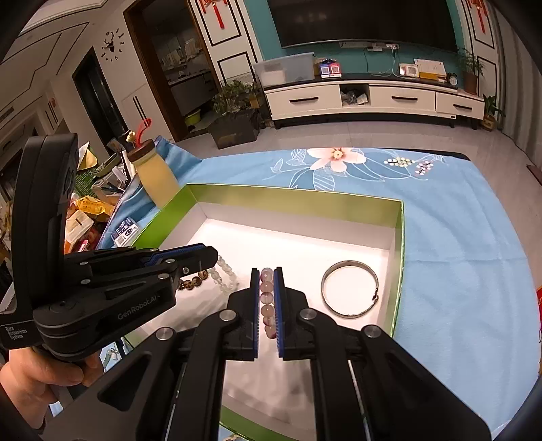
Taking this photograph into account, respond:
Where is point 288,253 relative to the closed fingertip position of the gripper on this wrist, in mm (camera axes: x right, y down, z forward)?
(23, 2, 112)

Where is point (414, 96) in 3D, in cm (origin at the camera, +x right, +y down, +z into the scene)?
(116.0, -98.1, 112.5)

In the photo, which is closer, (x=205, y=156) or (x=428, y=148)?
(x=428, y=148)

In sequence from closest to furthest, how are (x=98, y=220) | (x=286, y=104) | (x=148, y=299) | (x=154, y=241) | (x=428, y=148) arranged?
(x=148, y=299) → (x=154, y=241) → (x=98, y=220) → (x=428, y=148) → (x=286, y=104)

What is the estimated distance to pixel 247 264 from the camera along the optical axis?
24.6 centimetres

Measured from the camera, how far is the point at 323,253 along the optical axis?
0.227m

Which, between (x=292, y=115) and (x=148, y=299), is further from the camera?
(x=292, y=115)

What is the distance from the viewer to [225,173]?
1.406 feet

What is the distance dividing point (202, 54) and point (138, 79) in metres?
1.704

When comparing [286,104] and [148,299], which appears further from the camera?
[286,104]

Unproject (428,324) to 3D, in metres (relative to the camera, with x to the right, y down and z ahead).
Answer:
(0.151, 0.098, 0.134)

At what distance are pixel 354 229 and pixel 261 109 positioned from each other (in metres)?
1.851

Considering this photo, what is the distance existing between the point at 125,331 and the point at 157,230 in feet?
0.659

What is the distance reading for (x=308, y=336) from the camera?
67mm

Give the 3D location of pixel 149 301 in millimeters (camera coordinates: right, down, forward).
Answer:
(-60, 41, 88)

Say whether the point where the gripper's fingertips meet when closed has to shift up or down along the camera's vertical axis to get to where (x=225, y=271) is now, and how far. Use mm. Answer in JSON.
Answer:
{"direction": "down", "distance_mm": 20}

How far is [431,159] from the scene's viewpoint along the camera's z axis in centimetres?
29.3

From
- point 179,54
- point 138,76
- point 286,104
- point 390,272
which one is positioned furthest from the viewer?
point 179,54

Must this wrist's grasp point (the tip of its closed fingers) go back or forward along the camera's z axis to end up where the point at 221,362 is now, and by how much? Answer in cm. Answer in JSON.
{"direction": "back", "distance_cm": 7.6}

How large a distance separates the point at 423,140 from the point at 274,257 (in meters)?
1.566

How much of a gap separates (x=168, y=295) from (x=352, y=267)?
0.178 m

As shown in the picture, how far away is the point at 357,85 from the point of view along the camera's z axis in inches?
52.49

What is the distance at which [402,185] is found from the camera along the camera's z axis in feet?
0.887

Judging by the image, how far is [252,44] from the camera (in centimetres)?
138.6

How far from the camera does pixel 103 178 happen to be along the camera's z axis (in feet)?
1.432

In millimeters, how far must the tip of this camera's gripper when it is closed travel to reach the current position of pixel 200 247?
71

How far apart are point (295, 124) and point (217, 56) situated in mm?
1061
